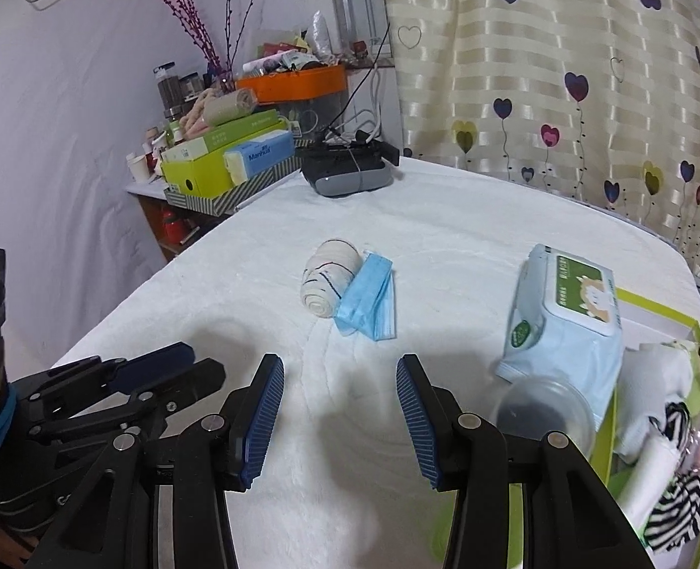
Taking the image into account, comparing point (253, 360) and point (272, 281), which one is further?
point (272, 281)

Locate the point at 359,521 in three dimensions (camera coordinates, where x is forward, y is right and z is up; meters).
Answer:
(0.154, 0.007, -0.150)

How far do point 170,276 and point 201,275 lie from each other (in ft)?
0.182

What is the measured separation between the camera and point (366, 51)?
67.7cm

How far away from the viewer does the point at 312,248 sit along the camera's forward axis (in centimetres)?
37.7

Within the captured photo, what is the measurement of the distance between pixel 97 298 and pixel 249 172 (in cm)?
88.5

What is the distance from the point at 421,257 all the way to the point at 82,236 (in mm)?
1102

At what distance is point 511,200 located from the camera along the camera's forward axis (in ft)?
1.388

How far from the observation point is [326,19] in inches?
24.60

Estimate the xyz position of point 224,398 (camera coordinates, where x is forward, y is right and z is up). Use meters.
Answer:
(0.231, -0.104, -0.096)

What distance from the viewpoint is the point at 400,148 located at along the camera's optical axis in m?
0.656

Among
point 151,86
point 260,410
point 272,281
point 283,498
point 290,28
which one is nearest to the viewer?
point 260,410

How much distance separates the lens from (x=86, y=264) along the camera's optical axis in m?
0.809

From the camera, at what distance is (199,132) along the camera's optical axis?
78.5cm

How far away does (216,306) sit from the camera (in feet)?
1.038

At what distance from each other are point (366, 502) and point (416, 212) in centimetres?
35.8

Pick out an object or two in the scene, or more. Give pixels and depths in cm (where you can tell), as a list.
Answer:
- orange tray (292,84): 62.8 cm
- black-and-grey headset (347,169): 45.2 cm
- clear plastic lid (545,408)
- folded blue face mask (370,302): 26.0 cm
- rolled white bandage (329,277): 27.0 cm
- green-rimmed box (661,310)

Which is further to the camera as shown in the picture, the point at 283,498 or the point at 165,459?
the point at 283,498
